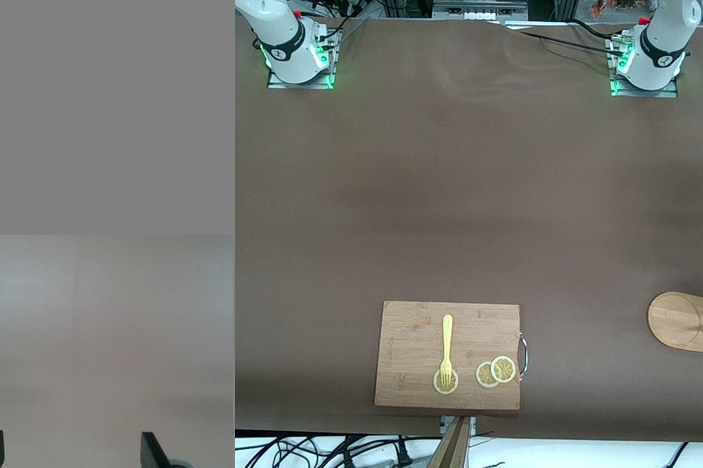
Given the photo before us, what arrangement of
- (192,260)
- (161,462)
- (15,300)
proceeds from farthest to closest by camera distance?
(15,300)
(192,260)
(161,462)

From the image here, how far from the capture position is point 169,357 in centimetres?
54.9

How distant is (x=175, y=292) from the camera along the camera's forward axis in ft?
1.721

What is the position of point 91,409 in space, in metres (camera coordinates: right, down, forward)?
(-0.064, 0.144, 0.580)

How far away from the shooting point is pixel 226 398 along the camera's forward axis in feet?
1.825

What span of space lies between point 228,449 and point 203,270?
413mm

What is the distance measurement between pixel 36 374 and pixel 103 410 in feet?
0.628

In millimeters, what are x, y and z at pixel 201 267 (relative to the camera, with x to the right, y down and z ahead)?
(177, -177, 514)

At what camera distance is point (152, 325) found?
1.768ft

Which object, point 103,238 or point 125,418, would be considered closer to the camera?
point 103,238

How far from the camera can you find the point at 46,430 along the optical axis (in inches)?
23.53

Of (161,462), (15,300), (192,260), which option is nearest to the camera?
(161,462)

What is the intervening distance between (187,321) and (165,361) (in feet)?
0.334

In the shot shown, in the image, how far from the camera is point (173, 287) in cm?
52.3

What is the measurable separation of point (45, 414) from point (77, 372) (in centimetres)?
14.7

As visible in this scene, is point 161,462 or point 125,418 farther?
point 125,418

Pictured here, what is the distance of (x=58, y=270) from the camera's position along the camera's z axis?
0.529 m

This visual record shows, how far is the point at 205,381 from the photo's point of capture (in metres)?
0.553

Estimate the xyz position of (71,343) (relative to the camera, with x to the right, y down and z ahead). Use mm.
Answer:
(-109, -18, 556)

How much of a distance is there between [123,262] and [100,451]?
0.465m

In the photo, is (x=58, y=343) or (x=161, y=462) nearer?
(x=161, y=462)

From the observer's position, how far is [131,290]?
1.734 feet

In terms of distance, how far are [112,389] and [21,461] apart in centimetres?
33.0
